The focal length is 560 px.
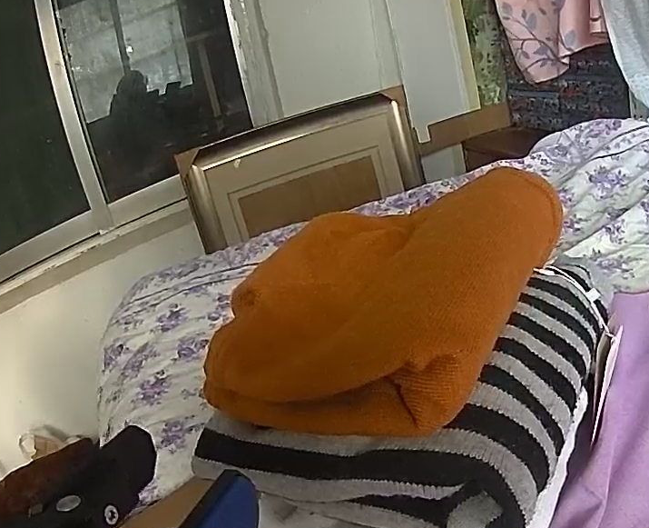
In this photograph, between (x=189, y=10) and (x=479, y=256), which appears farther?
(x=189, y=10)

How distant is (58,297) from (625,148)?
1541 mm

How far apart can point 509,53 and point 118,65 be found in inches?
45.78

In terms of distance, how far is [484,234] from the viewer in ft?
0.845

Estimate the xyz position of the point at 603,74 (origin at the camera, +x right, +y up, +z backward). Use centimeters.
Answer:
(62.1, 46.0, -113.6)

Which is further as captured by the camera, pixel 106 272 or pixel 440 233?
pixel 106 272

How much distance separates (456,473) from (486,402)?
34 mm

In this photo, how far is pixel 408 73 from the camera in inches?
62.93

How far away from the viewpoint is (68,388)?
161.5cm

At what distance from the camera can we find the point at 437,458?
0.208m

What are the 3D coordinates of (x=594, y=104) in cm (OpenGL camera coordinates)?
(63.2, 40.4, -120.3)

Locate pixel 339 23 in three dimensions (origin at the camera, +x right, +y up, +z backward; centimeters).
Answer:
(1.0, 69.9, -153.5)

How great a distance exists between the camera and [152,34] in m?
1.543

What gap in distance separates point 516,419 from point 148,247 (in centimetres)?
152.3

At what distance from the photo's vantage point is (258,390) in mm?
238

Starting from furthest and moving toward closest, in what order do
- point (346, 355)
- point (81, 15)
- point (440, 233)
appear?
point (81, 15)
point (440, 233)
point (346, 355)

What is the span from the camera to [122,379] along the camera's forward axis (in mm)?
472

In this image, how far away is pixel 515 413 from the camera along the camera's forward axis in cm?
21.7

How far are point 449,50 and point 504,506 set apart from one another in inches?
62.97

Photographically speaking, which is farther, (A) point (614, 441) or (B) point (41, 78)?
(B) point (41, 78)

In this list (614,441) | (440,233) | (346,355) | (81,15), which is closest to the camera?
(346,355)

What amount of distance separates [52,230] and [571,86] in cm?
159.2

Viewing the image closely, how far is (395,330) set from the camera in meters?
0.213
